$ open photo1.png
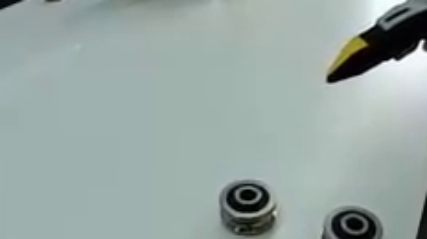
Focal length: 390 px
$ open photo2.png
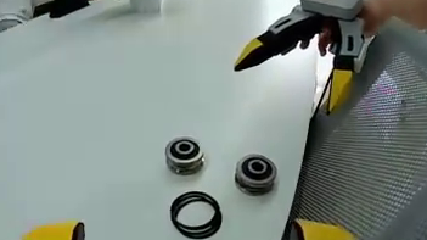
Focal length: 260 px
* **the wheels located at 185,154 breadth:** 4.0 cm
